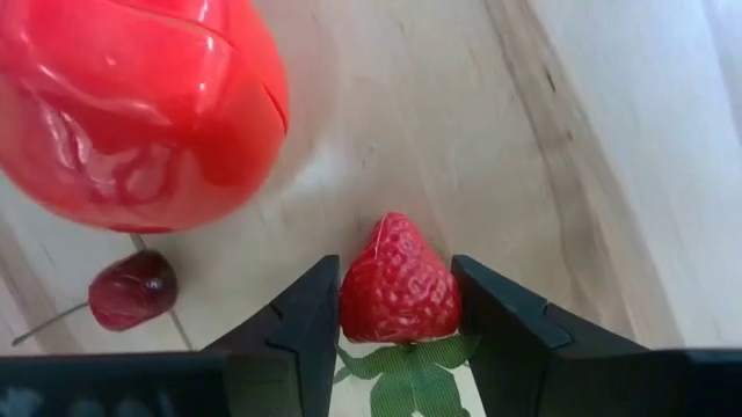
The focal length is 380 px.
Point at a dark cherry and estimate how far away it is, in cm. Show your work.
Position in the image: (132, 289)
Endpoints: (116, 261), (147, 320)
Apparent span = √((147 - 116)² + (320 - 261)²) = 67 px
True span ≈ 1.8 cm
Distance from the camera = focal length · true span / apparent span = 380 · 1.8 / 67 = 10.2 cm
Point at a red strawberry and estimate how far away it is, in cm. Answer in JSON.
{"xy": [398, 289], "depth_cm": 9.1}
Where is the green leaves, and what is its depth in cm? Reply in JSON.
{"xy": [405, 371], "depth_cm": 9.5}
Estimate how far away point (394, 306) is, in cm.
8.9
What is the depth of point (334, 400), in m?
0.121
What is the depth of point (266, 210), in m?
0.113
